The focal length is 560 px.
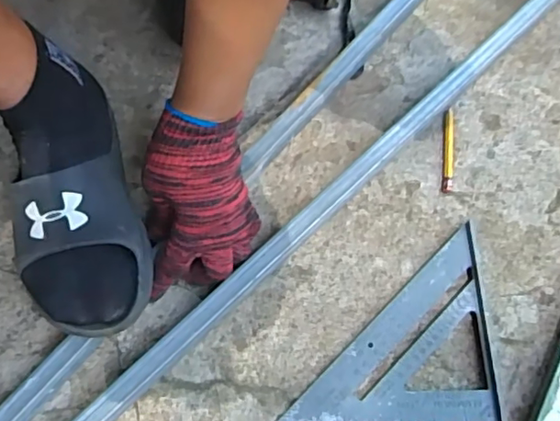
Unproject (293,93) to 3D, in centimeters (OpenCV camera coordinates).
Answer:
(1.3, -12.0, 60.6)

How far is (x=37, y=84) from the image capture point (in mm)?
439

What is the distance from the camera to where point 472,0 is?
2.193 ft

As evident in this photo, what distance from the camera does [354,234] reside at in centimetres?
52.4

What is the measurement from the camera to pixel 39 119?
0.44 meters

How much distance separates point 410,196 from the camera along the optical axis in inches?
21.38

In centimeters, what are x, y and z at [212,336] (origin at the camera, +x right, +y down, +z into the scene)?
(-5.9, 11.1, 47.7)

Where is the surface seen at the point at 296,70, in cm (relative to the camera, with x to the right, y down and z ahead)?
(1.7, -14.6, 61.8)

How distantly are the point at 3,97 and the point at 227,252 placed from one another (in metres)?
0.21

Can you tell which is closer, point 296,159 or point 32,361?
point 32,361

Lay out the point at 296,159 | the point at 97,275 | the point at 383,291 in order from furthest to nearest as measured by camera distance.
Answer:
the point at 296,159 → the point at 383,291 → the point at 97,275

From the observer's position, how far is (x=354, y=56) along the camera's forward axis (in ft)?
1.98

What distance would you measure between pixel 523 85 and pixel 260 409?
1.403 ft

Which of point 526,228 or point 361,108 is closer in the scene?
point 526,228

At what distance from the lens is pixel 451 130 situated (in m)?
0.58

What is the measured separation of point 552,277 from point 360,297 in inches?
6.76

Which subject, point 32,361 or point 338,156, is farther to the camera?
point 338,156

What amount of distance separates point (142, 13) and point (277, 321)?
0.39 meters

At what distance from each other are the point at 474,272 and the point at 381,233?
88 mm

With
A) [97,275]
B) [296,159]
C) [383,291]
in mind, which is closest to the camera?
[97,275]

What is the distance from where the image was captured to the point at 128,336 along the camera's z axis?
1.564ft

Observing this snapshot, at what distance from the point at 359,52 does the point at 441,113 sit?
106 mm

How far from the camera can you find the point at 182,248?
0.46 m
